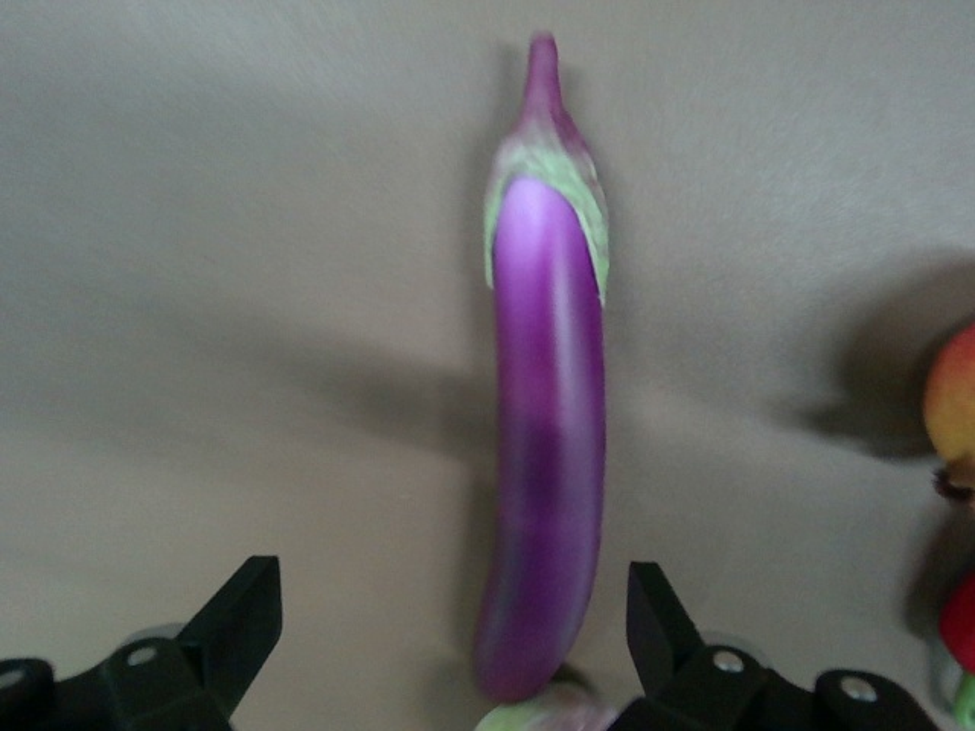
I need the offset from my fingertips to the long slim glossy purple eggplant located at (543,270) along my own left/right, up/down and forward/back axes. No need to be exact.
=> right by 0.03 meters / up by 0.09 meters / forward by 0.02 meters
